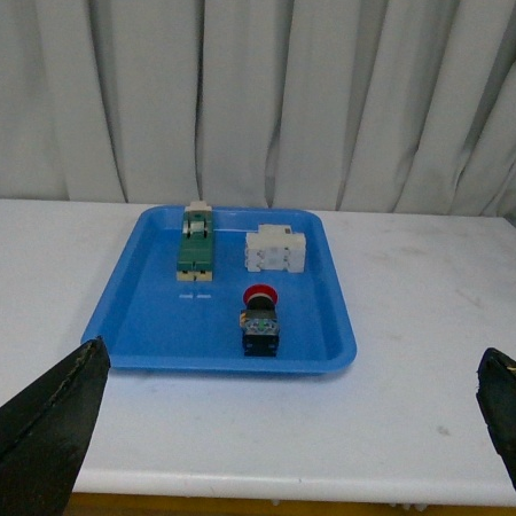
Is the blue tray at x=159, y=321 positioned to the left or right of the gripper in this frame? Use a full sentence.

Relative to my fingers, the blue tray at x=159, y=321 is on my left.

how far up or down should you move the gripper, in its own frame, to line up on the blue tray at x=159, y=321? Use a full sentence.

The TCP, moving up or down in the gripper's own frame to center on the blue tray at x=159, y=321, needs to go 25.6 cm down.

